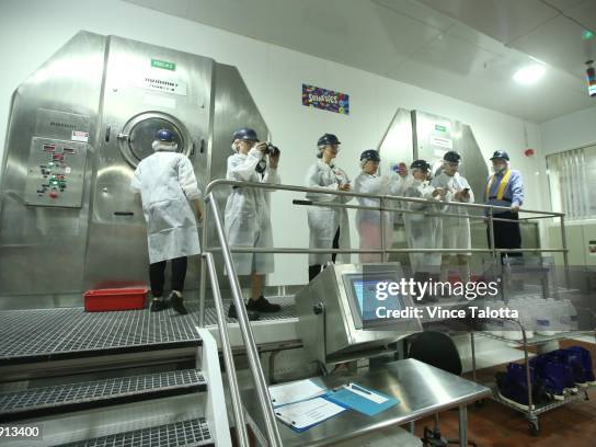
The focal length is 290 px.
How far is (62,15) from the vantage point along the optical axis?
2504 millimetres

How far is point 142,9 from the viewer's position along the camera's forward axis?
2785 mm

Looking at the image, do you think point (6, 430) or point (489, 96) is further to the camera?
point (489, 96)

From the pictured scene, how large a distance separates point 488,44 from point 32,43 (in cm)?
442

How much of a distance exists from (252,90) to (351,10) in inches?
48.6

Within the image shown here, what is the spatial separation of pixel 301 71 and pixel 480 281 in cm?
297

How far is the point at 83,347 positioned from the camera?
4.19 ft

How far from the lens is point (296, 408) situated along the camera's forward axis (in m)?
1.17

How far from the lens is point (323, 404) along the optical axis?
1194mm

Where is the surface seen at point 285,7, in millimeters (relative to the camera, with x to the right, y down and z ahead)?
(-119, -2086, 2833)

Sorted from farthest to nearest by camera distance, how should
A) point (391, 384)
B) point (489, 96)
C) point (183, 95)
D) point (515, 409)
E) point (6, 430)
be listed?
point (489, 96)
point (183, 95)
point (515, 409)
point (391, 384)
point (6, 430)

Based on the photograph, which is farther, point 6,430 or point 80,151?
point 80,151

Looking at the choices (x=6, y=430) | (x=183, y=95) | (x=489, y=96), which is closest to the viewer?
(x=6, y=430)

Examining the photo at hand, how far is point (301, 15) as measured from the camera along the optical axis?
2926mm

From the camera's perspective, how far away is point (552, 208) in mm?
5083

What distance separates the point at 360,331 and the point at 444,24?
10.8 feet

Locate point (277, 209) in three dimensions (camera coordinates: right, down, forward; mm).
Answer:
(-212, -144, 3111)

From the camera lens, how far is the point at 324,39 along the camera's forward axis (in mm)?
3256

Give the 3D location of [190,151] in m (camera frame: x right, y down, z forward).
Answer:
(-0.99, -0.66, 2.71)

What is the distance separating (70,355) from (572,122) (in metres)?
7.13

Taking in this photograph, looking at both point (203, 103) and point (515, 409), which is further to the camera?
point (203, 103)

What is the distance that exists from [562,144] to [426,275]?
4461mm

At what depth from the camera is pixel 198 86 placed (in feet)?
9.28
